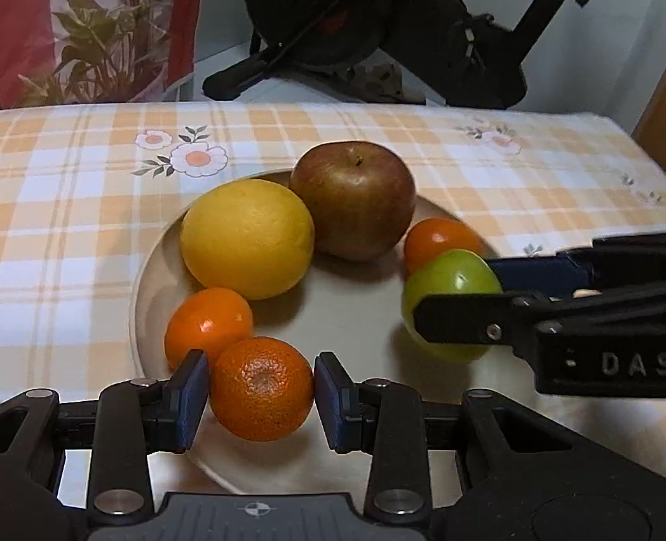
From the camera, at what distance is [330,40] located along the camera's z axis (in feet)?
4.019

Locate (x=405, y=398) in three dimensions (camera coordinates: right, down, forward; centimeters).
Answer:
(1.7, 2.8, 10.3)

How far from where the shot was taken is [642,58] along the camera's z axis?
1028mm

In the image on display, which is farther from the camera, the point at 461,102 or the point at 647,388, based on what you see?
the point at 461,102

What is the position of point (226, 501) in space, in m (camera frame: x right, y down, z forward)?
(-0.014, 0.033, 0.061)

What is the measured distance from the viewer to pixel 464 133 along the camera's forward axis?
1.318ft

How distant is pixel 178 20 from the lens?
31.07 inches

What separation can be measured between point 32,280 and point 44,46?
506 mm

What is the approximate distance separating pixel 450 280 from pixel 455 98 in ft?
3.663

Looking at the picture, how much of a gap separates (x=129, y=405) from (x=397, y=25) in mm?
1259

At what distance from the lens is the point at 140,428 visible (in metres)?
0.081

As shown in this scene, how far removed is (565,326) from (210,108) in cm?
31.4

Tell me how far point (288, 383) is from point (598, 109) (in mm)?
1439

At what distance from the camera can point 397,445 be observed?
8.1cm

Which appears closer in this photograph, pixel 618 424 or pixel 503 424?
pixel 503 424

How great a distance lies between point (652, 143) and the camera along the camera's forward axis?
697 mm

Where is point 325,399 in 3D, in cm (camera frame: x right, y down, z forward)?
(-0.1, 3.5, 12.7)

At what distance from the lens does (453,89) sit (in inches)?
45.62

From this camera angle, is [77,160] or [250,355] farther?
[77,160]

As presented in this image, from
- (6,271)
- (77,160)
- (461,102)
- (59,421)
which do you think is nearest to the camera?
(59,421)

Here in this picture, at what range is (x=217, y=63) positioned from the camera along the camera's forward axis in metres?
1.364

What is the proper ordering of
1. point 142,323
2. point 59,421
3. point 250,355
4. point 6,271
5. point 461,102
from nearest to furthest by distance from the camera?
point 59,421
point 250,355
point 142,323
point 6,271
point 461,102

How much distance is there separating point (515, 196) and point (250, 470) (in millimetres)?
285
